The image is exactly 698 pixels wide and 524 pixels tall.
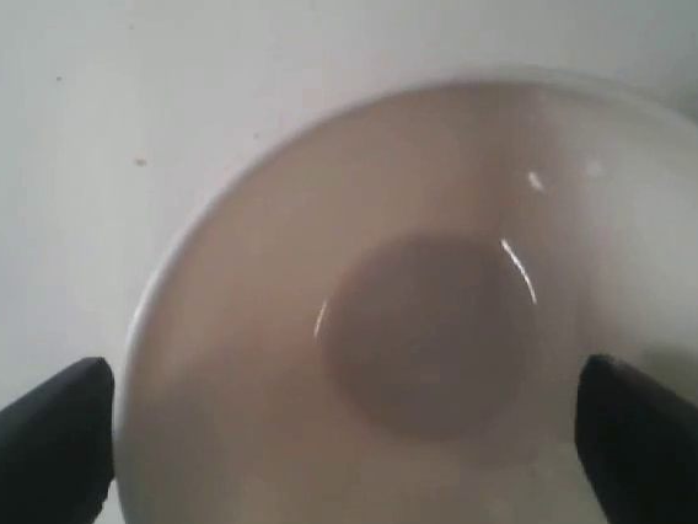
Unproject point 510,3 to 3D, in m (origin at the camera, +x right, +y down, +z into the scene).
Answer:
(0.039, -0.062, 0.144)

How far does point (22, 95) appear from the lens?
14.3 cm

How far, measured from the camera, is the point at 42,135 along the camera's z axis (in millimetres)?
145

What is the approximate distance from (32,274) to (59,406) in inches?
2.60

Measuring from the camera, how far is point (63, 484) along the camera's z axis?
0.324ft

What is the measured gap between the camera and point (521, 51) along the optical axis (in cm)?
14.6

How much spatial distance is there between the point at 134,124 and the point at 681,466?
0.426ft

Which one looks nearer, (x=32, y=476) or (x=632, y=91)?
(x=32, y=476)

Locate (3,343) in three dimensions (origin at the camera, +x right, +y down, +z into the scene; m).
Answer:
(-0.087, 0.020, 0.153)

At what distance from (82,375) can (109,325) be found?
0.05 meters

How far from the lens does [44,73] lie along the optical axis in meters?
0.14

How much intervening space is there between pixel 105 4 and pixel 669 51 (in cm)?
13.5

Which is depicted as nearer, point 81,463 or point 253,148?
point 81,463

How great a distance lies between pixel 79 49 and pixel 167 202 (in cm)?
4.1

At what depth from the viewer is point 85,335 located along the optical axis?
0.504ft

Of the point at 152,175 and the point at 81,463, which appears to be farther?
the point at 152,175

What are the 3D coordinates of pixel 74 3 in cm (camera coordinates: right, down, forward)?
(-6.4, -6.1, 14.0)

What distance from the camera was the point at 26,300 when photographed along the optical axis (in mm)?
152

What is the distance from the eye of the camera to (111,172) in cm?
14.7

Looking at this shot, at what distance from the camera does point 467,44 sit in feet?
0.48

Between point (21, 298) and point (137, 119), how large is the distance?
0.05 metres
